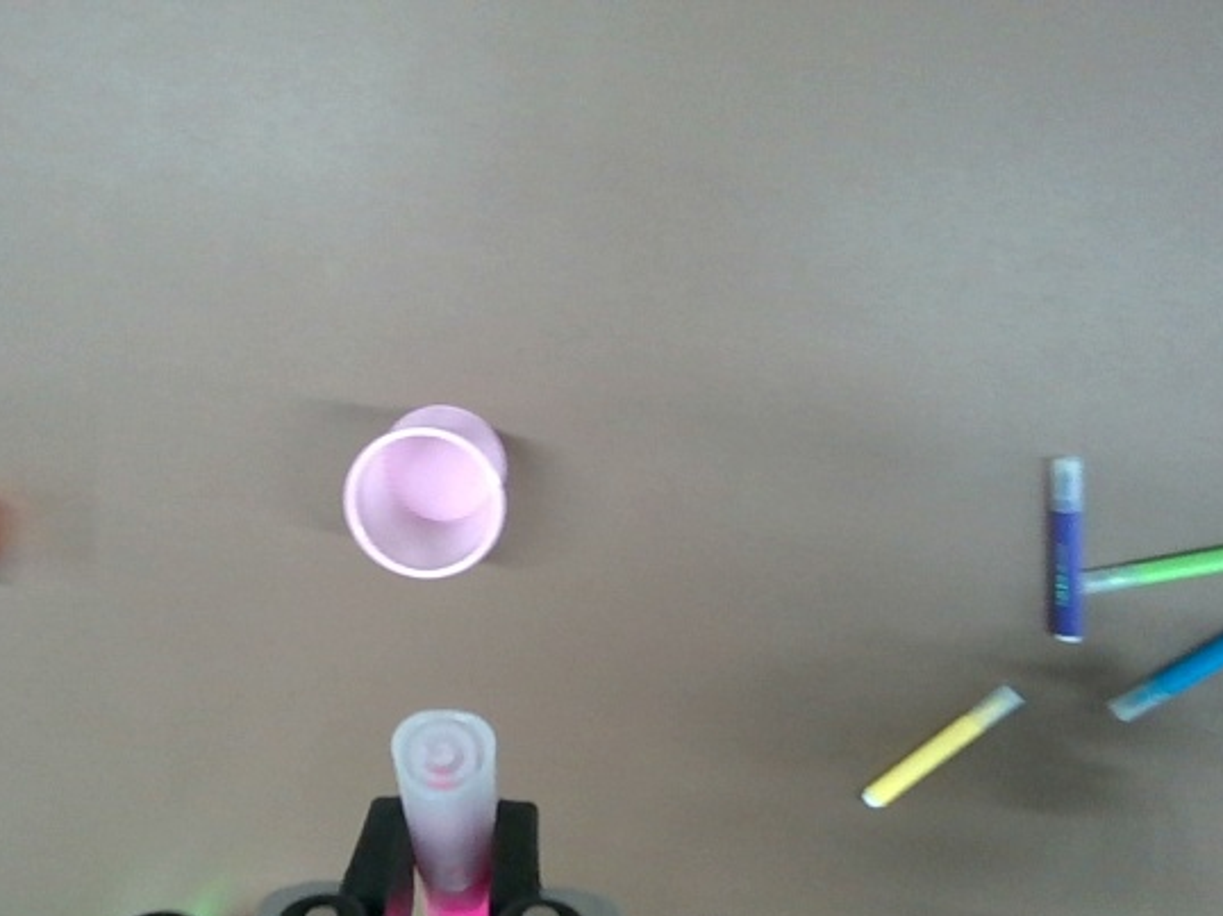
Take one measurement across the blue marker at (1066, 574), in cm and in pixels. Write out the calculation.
Real span ~ 12.8 cm
Opposite edges: (1066, 457), (1066, 639)
Apparent span = 639 - 457 = 182 px
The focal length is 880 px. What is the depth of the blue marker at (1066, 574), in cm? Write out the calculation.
Depth = focal length * real span / apparent span = 880 * 12.8 / 182 = 61.9 cm
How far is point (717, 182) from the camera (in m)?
0.53
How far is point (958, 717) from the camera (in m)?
0.64
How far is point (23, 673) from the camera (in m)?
0.67
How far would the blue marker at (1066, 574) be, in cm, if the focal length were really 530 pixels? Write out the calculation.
Depth = focal length * real span / apparent span = 530 * 12.8 / 182 = 37.3 cm
